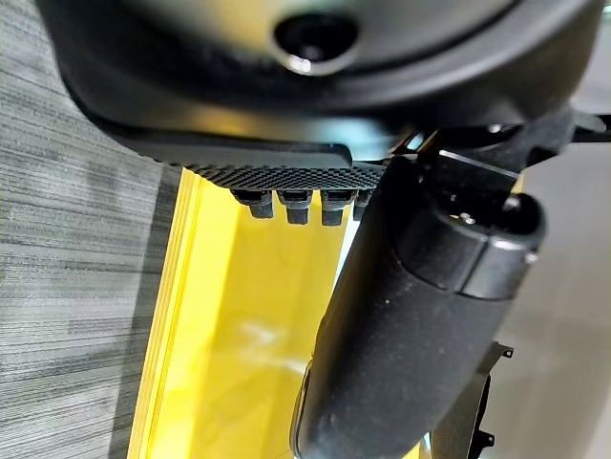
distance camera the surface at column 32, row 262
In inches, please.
18.5 in
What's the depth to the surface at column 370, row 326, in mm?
62 mm
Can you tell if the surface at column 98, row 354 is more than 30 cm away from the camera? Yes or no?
yes
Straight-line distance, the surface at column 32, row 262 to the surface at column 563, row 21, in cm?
66.5 cm
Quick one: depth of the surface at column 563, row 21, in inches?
1.4 in
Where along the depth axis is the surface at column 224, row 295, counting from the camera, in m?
0.516 m
